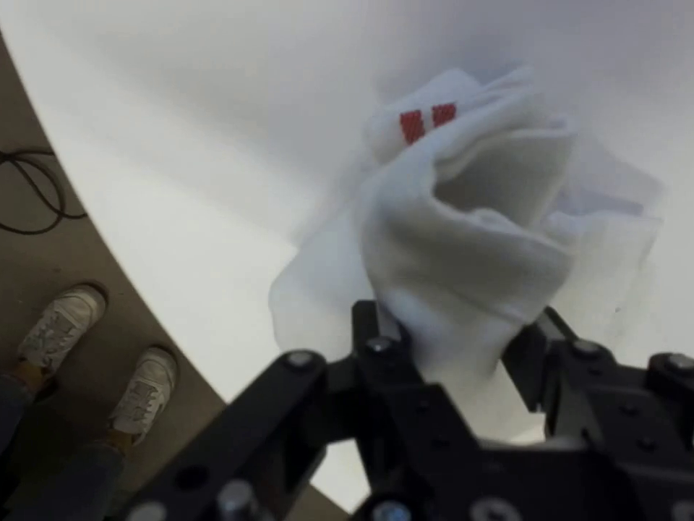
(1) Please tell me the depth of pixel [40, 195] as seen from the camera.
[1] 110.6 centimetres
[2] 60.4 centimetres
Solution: 1
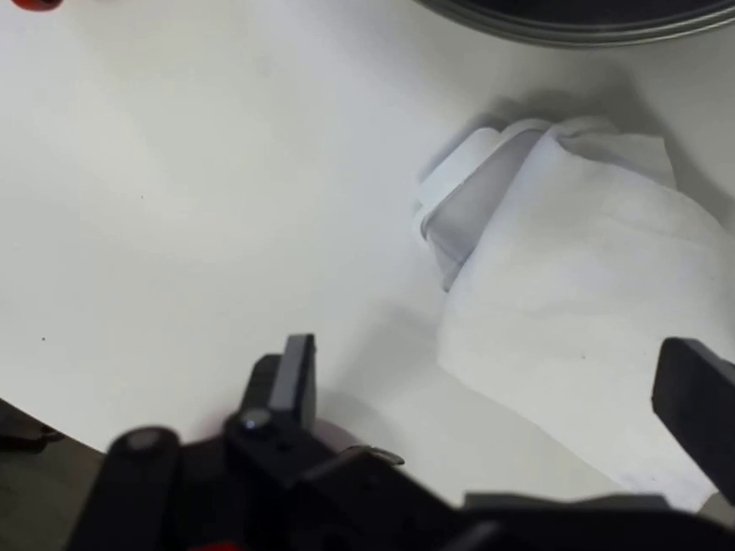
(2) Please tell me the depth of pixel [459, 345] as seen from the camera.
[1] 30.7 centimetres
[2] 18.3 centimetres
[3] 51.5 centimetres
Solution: 1
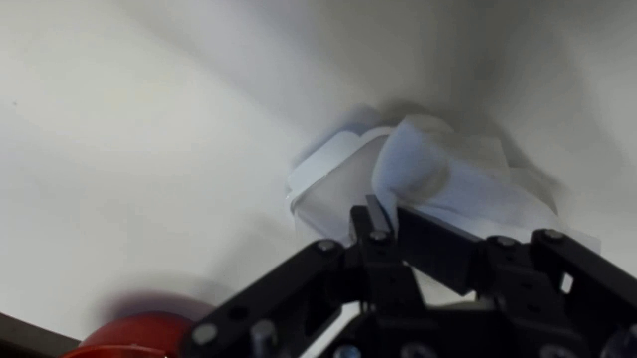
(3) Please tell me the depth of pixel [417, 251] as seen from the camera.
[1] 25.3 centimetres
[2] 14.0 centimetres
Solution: 2
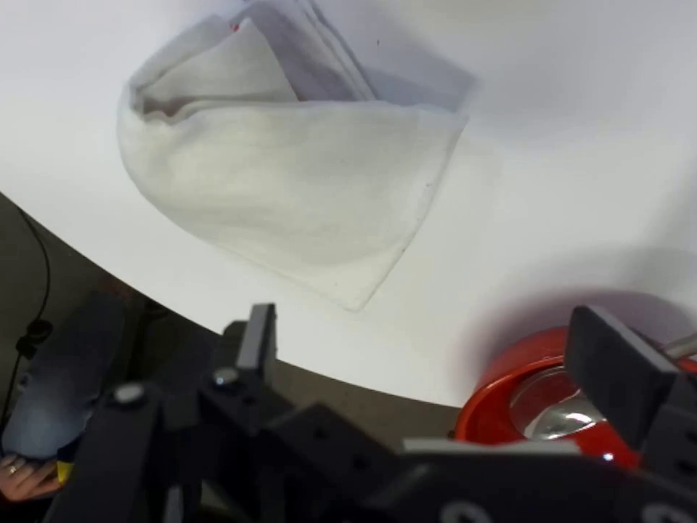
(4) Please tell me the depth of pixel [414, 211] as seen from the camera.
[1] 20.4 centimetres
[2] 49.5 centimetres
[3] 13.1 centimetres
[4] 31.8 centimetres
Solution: 4
